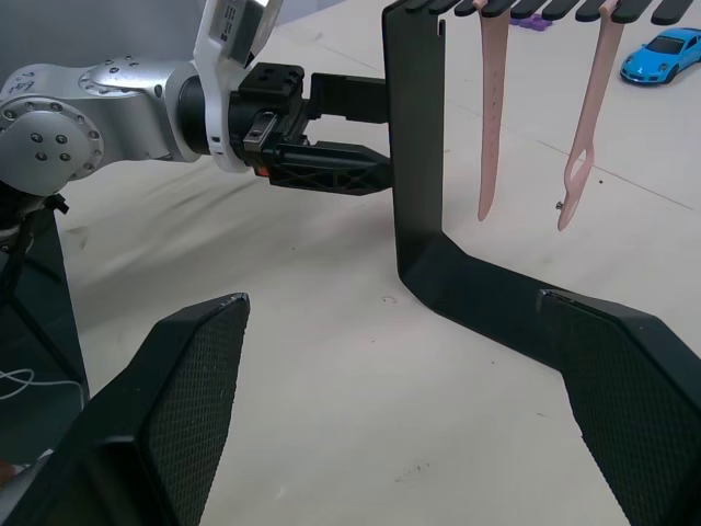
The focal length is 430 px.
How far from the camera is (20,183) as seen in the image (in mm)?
248

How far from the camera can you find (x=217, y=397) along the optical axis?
8.1 centimetres

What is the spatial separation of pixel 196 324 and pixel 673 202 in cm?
33.6

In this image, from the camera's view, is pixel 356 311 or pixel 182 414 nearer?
pixel 182 414

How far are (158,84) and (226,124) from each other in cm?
4.2

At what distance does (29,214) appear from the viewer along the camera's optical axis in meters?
0.275

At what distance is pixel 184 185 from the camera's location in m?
0.405

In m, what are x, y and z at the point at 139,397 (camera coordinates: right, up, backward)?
(-0.030, -0.019, -0.060)

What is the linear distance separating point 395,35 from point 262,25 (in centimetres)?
7.6

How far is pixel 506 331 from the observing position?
0.244 metres

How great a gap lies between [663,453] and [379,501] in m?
0.158

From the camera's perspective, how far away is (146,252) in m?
0.346

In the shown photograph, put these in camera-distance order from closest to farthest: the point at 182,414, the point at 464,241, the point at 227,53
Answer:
1. the point at 182,414
2. the point at 227,53
3. the point at 464,241

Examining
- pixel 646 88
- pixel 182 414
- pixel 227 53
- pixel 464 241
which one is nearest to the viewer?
pixel 182 414

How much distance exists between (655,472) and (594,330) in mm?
25

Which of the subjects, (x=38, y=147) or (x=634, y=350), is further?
(x=38, y=147)

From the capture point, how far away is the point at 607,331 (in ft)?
0.250

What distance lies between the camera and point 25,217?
0.905ft

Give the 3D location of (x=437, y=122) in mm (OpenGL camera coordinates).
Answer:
(46, 76, -233)

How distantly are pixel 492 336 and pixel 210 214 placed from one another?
0.815ft

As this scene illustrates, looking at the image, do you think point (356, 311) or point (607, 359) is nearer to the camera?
point (607, 359)

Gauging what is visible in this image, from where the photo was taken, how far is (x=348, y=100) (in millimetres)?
280

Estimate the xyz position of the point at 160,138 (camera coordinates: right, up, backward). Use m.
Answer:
(-0.113, 0.074, -0.255)
